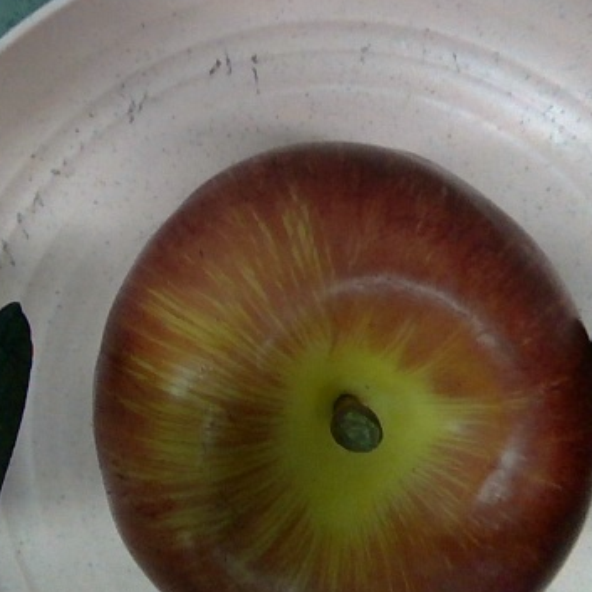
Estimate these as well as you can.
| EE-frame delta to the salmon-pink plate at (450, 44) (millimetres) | right 39, up 21, forward 78 |
